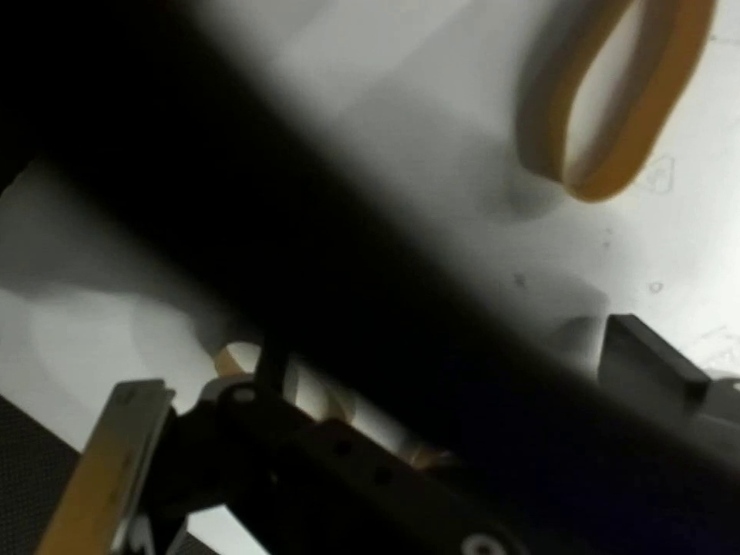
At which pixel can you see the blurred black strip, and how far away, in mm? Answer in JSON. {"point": [336, 254], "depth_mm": 156}
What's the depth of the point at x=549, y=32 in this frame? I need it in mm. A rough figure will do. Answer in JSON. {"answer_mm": 129}
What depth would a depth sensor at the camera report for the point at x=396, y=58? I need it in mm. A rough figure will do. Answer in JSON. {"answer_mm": 131}
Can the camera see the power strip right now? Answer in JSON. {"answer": false}
